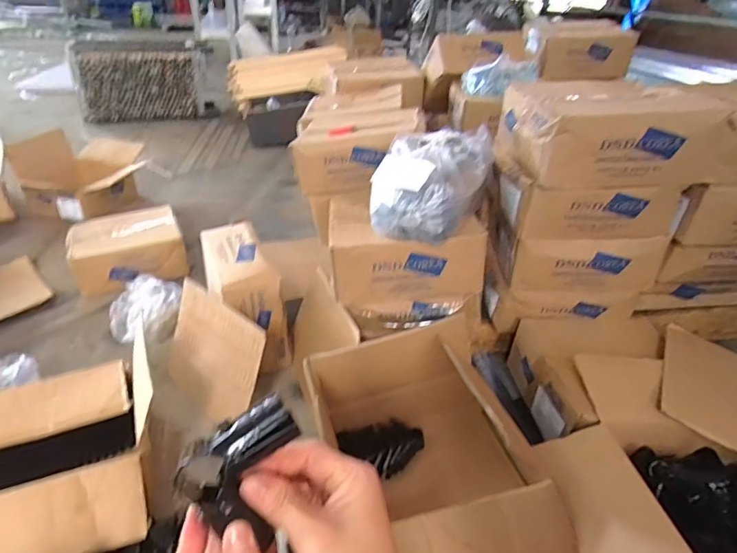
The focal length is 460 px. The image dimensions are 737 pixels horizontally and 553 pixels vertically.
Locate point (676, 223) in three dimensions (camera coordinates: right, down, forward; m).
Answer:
(0.668, -0.114, 0.997)

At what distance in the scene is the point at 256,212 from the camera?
203.5cm

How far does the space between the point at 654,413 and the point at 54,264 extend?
1.781m

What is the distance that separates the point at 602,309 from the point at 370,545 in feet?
3.127

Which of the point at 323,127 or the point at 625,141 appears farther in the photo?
the point at 323,127

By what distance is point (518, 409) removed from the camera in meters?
1.043

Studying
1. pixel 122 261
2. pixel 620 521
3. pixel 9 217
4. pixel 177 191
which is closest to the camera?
pixel 620 521

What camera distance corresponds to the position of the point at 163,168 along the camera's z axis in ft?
7.741

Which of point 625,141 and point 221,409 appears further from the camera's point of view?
point 221,409

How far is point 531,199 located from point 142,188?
194.6 cm

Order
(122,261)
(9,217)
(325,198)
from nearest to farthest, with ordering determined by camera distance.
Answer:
(325,198), (122,261), (9,217)

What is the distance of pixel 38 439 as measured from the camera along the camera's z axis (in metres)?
0.852

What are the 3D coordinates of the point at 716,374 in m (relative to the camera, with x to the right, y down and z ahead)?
(0.679, 0.191, 0.896)

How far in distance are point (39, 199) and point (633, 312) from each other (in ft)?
7.384

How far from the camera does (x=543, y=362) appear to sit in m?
0.942

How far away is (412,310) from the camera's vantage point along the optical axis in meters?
1.013

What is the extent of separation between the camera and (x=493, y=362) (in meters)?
1.169

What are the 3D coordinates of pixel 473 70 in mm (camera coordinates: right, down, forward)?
(356, -698, 1558)

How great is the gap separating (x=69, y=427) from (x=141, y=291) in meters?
0.488

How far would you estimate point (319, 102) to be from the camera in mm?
1698

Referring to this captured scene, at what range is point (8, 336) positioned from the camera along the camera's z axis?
1288mm

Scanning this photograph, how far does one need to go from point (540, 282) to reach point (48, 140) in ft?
7.030

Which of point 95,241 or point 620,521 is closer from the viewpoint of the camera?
point 620,521
